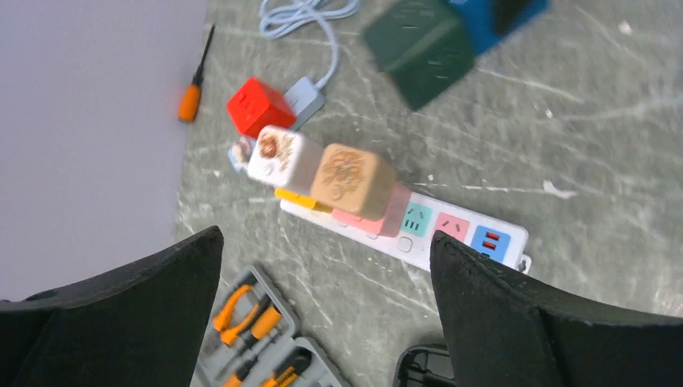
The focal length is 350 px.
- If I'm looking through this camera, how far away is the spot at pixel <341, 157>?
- 0.316 meters, roughly.
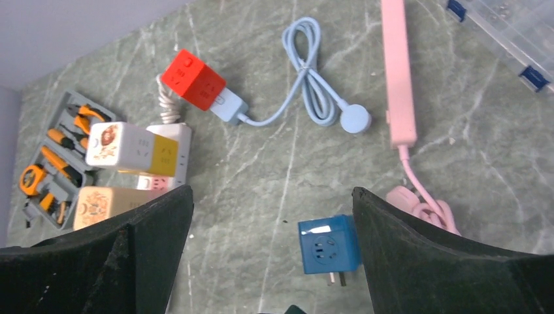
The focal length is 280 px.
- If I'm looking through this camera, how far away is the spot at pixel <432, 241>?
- 0.077 meters, roughly.
